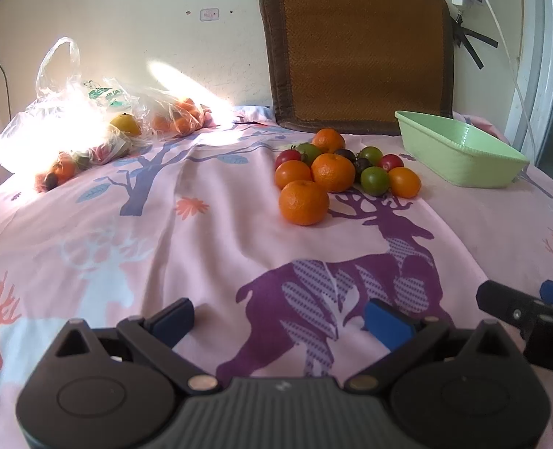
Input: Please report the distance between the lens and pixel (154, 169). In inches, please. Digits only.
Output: 11.2
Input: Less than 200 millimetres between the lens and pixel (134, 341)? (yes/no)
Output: yes
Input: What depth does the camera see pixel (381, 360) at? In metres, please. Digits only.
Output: 0.066
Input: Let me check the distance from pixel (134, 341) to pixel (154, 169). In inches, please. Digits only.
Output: 9.9
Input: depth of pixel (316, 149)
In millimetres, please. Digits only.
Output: 285
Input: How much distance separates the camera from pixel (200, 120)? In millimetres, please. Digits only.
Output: 453
